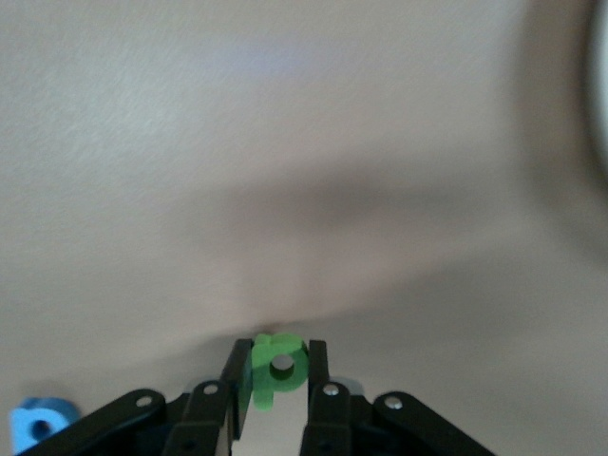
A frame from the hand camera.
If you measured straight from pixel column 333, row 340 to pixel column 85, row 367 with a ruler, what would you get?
approx 0.120 m
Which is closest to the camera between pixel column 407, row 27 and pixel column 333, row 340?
Pixel column 407, row 27 is the nearer one.
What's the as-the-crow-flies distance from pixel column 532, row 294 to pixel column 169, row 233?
roughly 0.176 m
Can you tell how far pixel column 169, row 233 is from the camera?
Approximately 0.163 m.
